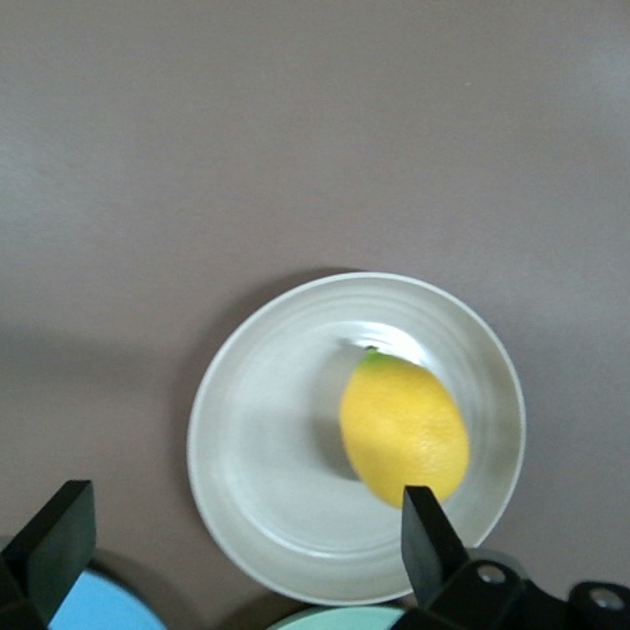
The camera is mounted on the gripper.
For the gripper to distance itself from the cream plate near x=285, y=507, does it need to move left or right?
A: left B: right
A
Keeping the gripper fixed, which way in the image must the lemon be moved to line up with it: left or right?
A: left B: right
A
